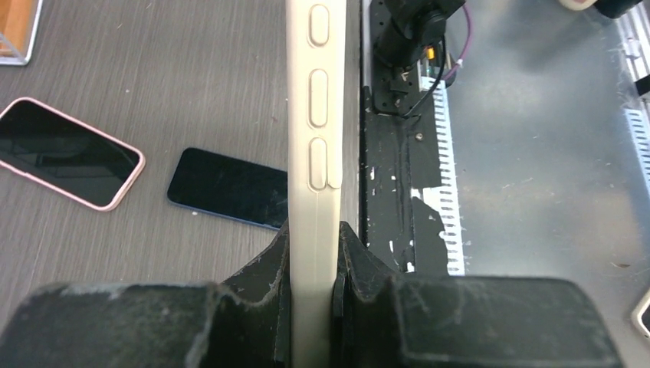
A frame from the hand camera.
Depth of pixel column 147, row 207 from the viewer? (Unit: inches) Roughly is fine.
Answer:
~14 inches
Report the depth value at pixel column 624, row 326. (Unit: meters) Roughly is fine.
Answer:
~0.44 meters
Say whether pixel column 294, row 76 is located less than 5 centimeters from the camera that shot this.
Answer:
no
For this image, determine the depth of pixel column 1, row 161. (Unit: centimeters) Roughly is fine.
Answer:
~34 centimeters
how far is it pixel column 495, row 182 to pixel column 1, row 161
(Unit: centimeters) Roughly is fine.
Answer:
~59 centimeters
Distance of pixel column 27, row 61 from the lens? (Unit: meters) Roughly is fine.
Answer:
~0.38 meters
